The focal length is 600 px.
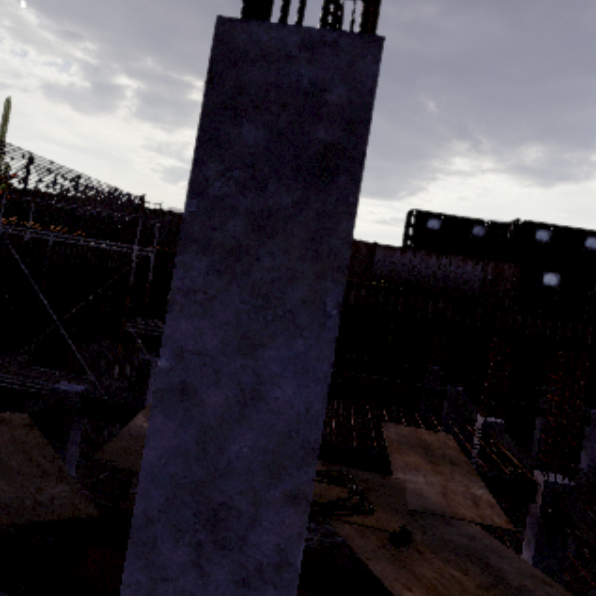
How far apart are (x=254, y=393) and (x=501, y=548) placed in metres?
7.72

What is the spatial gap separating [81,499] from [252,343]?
6.68 metres

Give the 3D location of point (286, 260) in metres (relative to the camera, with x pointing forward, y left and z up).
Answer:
(2.09, 0.04, 0.14)

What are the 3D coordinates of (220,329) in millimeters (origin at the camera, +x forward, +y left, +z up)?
(2112, 273, -106)

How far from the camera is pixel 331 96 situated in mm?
2059

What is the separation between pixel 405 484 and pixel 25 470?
593cm

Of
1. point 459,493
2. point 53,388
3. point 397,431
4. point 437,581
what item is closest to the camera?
point 437,581

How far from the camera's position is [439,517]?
9.29 metres

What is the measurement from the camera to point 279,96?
2.07 meters

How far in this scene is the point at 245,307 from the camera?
6.90 ft

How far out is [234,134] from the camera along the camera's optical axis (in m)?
2.09

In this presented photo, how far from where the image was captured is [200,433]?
2.13 m

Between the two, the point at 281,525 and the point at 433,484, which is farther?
the point at 433,484

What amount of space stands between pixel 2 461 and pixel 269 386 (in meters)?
7.84

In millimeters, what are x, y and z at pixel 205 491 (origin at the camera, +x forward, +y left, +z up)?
(2134, 323, -663)

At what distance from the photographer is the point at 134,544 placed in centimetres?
216

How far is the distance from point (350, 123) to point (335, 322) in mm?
693

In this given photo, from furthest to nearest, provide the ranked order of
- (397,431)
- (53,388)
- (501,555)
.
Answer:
(397,431) → (53,388) → (501,555)

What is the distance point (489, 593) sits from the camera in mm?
7216

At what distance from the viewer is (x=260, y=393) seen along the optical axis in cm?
211

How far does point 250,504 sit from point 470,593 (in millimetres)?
6029

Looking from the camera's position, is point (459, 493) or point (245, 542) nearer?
point (245, 542)

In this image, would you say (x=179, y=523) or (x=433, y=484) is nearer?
(x=179, y=523)
